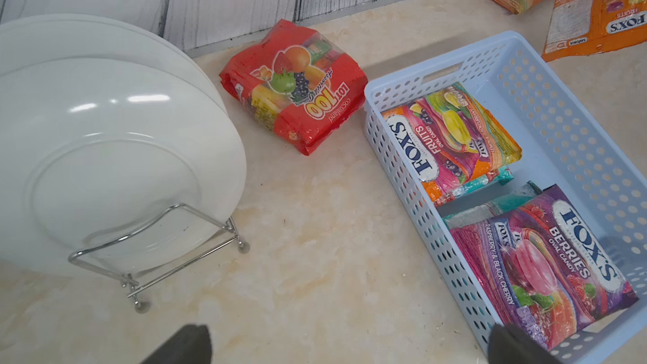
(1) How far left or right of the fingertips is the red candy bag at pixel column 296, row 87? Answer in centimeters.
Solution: Left: 6 centimeters.
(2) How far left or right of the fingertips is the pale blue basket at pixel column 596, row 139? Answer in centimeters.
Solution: Right: 31 centimeters.
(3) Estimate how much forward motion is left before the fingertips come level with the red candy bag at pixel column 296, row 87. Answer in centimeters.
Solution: Approximately 32 centimeters.
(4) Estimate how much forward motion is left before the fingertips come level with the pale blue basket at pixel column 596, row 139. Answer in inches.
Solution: Approximately 11 inches.
